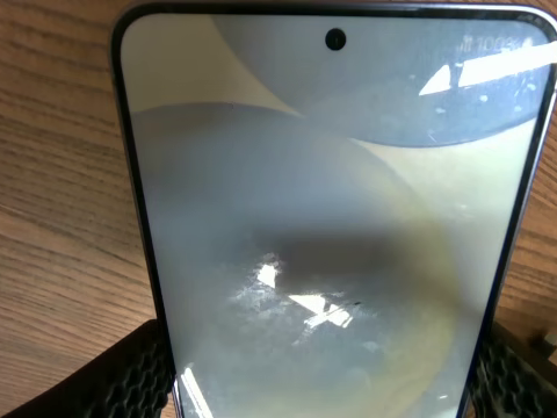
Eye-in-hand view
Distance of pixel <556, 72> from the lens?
Its depth is about 6 cm.
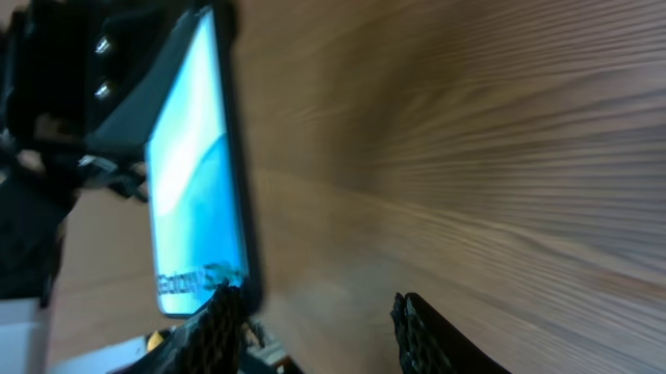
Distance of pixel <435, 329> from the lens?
Its depth is about 7 cm.
